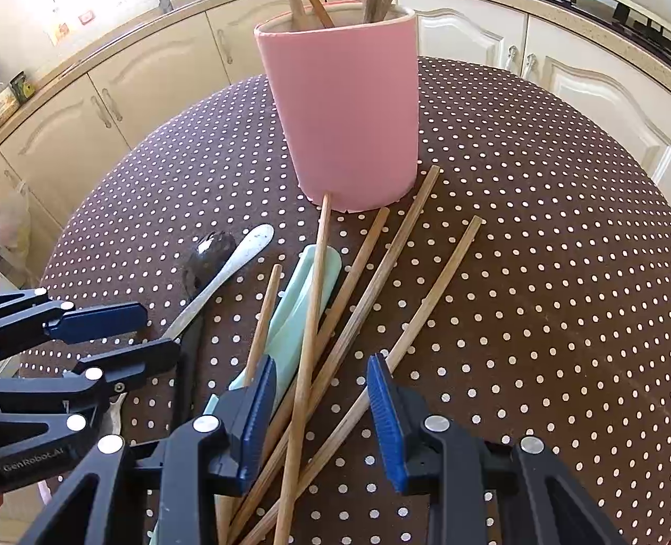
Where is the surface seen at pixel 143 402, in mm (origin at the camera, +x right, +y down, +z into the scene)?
(-103, 70, 143)

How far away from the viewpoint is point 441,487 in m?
0.056

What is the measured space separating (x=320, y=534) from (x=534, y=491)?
0.095 metres

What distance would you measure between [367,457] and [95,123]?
1211 millimetres

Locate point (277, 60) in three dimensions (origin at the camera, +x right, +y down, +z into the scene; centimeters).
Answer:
(-2.6, -10.1, 12.9)

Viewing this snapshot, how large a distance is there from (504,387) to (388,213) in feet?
0.377

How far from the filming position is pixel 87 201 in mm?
260

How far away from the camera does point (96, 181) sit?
92.9cm

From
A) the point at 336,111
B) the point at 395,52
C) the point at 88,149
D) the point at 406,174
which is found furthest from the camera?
the point at 88,149

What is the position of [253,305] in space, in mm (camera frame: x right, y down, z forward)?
(-44, 17, 168)

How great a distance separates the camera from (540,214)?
0.585 feet

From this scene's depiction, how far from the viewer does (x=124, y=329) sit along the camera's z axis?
153 mm

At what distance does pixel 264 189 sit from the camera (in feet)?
0.720

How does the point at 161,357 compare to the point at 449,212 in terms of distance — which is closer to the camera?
the point at 161,357

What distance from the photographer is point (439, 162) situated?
8.40 inches

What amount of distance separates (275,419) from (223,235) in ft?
0.389

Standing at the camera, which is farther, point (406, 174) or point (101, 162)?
point (101, 162)

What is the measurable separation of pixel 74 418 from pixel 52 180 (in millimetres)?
1251

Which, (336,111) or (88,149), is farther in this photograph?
(88,149)

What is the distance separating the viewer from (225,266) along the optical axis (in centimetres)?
17.8

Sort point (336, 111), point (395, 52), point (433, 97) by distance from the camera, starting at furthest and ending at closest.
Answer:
point (433, 97)
point (336, 111)
point (395, 52)

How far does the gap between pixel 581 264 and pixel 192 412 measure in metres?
0.233

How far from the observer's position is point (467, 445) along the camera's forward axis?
6.7 centimetres
